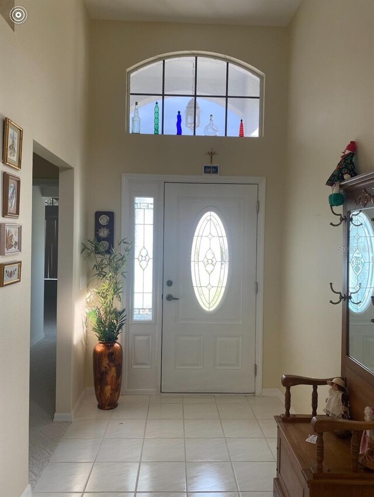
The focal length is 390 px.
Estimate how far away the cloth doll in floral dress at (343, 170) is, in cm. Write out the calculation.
Endpoints: (356, 145), (329, 205)
Actual span ≈ 39.9 cm
Span in the image = √((356 − 329)² + (205 − 145)²) = 66 px
Depth = focal length × actual span / span in the image = 390 × 39.9 / 66 = 235.8 cm
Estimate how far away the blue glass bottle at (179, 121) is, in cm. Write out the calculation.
Endpoints: (178, 110), (179, 135)
Actual span ≈ 25.3 cm
Span in the image = √((179 − 178)² + (135 − 110)²) = 25 px
Depth = focal length × actual span / span in the image = 390 × 25.3 / 25 = 394.7 cm
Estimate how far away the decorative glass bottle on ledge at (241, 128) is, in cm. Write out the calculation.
Endpoints: (241, 119), (241, 137)
Actual span ≈ 18.9 cm
Span in the image = 137 − 119 = 18 px
Depth = focal length × actual span / span in the image = 390 × 18.9 / 18 = 409.5 cm
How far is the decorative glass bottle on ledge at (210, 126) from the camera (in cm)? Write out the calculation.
Endpoints: (211, 114), (211, 136)
Actual span ≈ 22.4 cm
Span in the image = 136 − 114 = 22 px
Depth = focal length × actual span / span in the image = 390 × 22.4 / 22 = 397.1 cm
